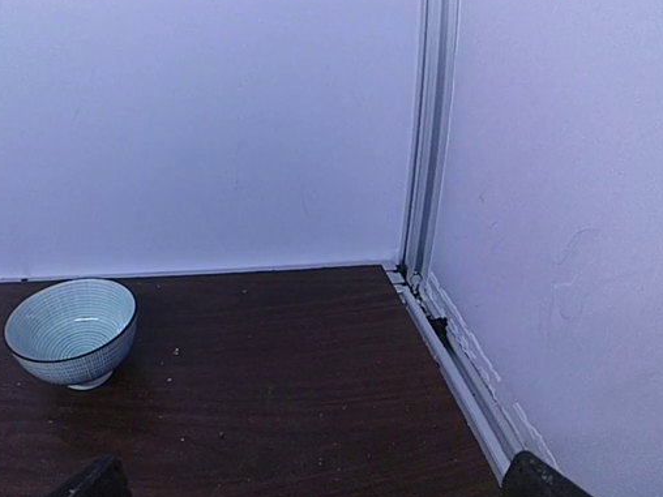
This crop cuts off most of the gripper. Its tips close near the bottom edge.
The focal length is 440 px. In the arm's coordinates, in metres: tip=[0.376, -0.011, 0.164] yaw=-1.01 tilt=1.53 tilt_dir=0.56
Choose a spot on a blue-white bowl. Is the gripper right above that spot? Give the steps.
Blue-white bowl: pixel (69, 334)
Spot straight below the gripper: below the image
Error right in the image ≈ -0.204 m
Error up in the image ≈ 0.211 m
Image right, in the arm's axes = (cos(yaw), sin(yaw)) = (cos(-1.01), sin(-1.01)) = (0.532, -0.847)
Image up, in the arm's axes = (-sin(yaw), cos(yaw)) = (0.847, 0.532)
Move = error right · image right + error up · image up = -0.204 · (0.532, -0.847) + 0.211 · (0.847, 0.532) = (0.070, 0.285) m
New position = tip + move = (0.376, -0.011) + (0.070, 0.285) = (0.446, 0.274) m
Distance to move = √(0.070² + 0.285²) = 0.293 m
Lined up (within 0.02 m)? 0.293 ≥ 0.02, so no
